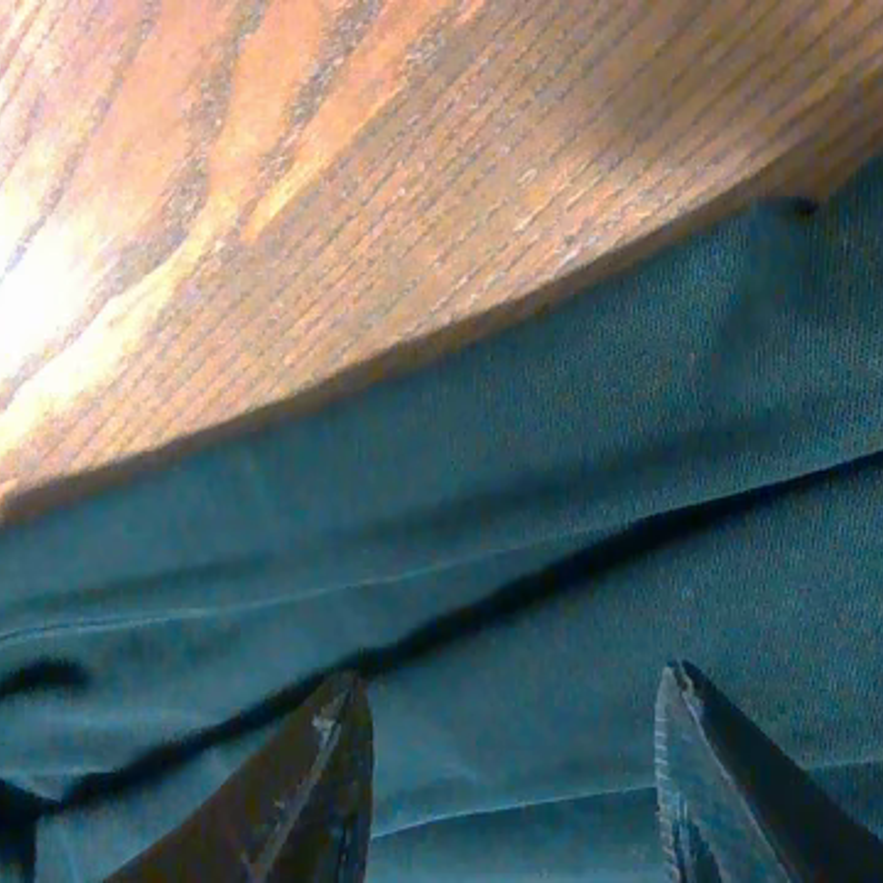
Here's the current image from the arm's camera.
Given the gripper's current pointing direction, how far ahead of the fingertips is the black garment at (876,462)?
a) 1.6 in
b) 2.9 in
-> b) 2.9 in
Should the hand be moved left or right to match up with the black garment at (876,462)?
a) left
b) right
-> b) right
